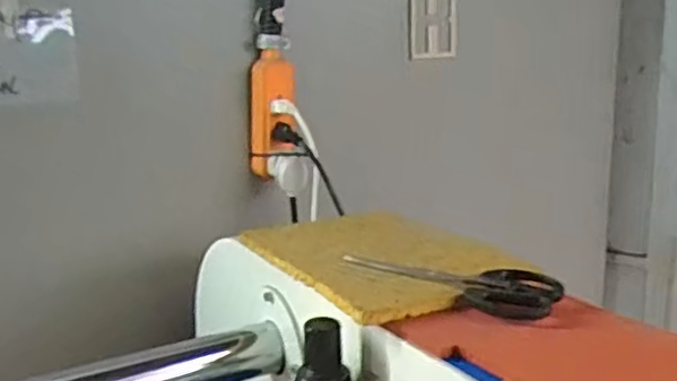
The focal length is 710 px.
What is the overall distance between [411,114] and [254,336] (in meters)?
0.55

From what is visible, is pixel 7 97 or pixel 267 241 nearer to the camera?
pixel 267 241

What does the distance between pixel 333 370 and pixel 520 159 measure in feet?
2.92

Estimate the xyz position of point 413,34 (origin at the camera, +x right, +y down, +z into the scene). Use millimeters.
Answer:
(120, -251, 1139)

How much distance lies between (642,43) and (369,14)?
681mm

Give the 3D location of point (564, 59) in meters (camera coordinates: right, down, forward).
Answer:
(0.434, -0.252, 1.361)

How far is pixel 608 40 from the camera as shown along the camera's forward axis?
141.9 centimetres

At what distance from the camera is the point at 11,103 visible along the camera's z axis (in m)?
0.85

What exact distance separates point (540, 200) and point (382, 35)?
0.49 meters

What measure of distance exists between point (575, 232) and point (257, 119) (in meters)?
0.75

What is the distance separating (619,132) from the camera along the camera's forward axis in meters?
1.49

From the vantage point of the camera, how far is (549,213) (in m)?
1.37

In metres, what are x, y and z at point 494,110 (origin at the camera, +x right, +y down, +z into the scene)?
(0.281, -0.145, 1.277)

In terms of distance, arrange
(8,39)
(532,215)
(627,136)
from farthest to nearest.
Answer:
1. (627,136)
2. (532,215)
3. (8,39)

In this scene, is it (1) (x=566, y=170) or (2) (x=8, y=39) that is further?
(1) (x=566, y=170)

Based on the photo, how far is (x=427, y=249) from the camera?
2.118ft

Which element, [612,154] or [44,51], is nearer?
[44,51]

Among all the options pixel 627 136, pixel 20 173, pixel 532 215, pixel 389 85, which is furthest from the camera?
pixel 627 136

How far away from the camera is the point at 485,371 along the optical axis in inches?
17.58

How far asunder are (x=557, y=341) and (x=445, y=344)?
0.249 ft

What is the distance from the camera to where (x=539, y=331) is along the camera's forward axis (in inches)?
19.49

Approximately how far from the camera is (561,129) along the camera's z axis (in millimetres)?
1382

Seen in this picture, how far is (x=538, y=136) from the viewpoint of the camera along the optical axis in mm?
1351
